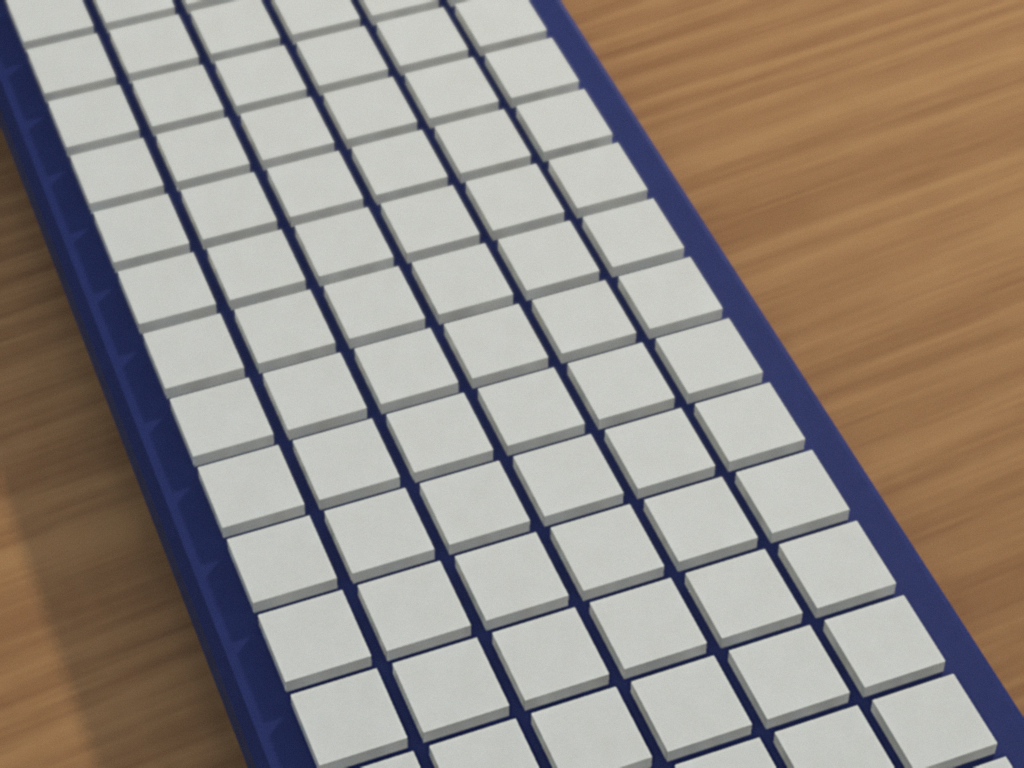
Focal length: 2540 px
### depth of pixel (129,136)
Roughly 55.0 centimeters

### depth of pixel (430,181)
Roughly 53.9 centimeters

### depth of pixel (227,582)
Roughly 46.8 centimeters

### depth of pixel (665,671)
Roughly 45.1 centimeters

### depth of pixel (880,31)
Roughly 60.1 centimeters

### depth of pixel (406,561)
Roughly 46.9 centimeters

